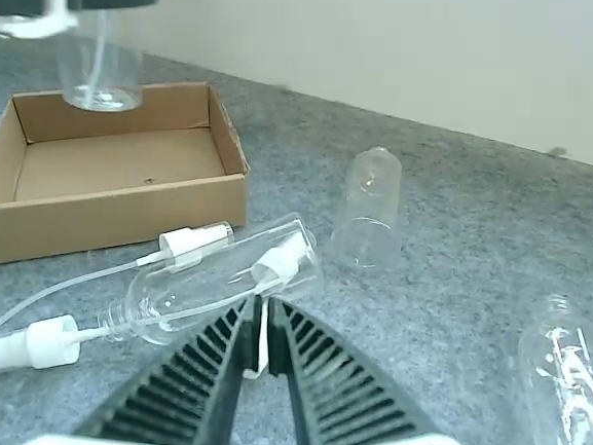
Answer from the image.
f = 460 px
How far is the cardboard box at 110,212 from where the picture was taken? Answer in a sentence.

In camera coordinates, the cardboard box at 110,212 has a depth of 26.9 cm.

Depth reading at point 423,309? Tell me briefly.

In camera coordinates, point 423,309 has a depth of 26.2 cm.

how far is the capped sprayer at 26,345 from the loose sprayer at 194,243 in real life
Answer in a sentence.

The estimated distance from the capped sprayer at 26,345 to the loose sprayer at 194,243 is 9.6 cm.

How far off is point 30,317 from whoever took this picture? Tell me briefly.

Point 30,317 lies at roughly 24.4 cm from the camera.

